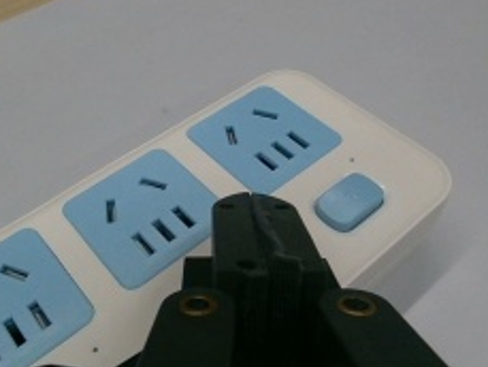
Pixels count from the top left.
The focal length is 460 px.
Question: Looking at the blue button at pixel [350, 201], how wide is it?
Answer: roughly 12 millimetres

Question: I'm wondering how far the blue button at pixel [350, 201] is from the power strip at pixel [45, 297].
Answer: roughly 78 millimetres

